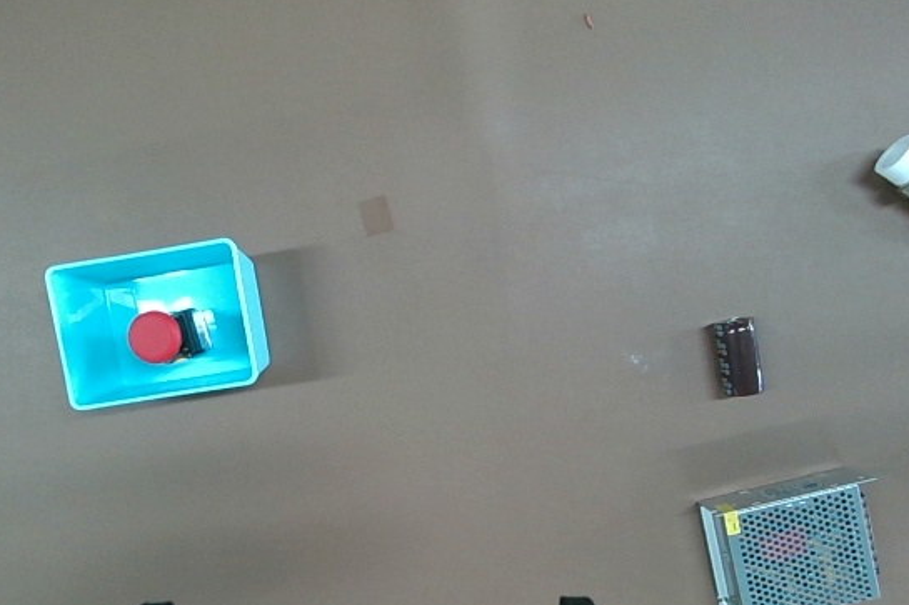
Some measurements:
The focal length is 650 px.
Operator: Suppose the image were accidentally flipped top-to-bottom. On which side of centre would the small cyan-blue rectangular plastic bin seen at (97, 295) then be, right or left?
Robot: left
Operator: Within the frame, could more equal-width items be lined up side by side to the right of the red button seen at (157, 339) than to its left?
Robot: yes
